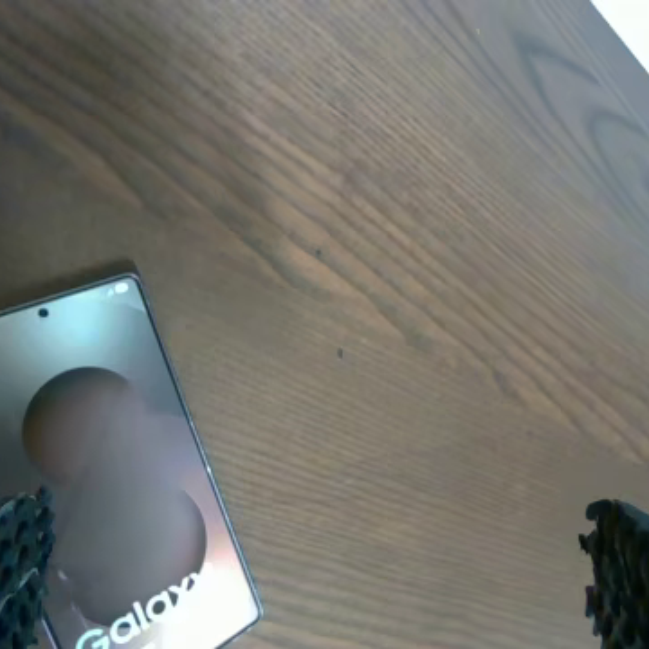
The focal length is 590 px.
Q1. Would lining up on the phone mean heading right? Write 1 for yes and 0 for no.
A1. 0

